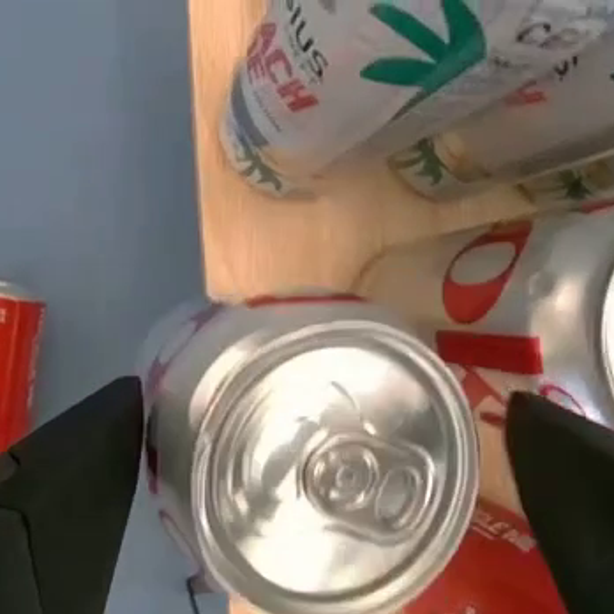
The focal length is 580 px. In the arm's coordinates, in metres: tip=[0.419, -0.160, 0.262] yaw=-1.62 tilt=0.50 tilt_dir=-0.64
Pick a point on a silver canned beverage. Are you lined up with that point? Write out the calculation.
Silver canned beverage: at (318, 468)
Going straight down, the gripper lands at: (336, 418)
Offset right in the picture ≈ -0.010 m
Offset up in the picture ≈ -0.006 m
Picture right, in the arm's axes = (cos(yaw), sin(yaw)) = (cos(-1.62), sin(-1.62)) = (-0.049, -0.999)
Picture up, in the arm's axes = (-sin(yaw), cos(yaw)) = (0.999, -0.049)
Move = offset right × picture right + offset up × picture up = -0.010 × (-0.049, -0.999) + (-0.006) × (0.999, -0.049) = (-0.006, 0.010) m
Target = tip + move = (0.419, -0.160) + (-0.006, 0.010) = (0.413, -0.150) m
Length of the move = √((-0.006)² + 0.010²) = 0.012 m
Lined up (within 0.02 m)? 0.012 < 0.02, so yes
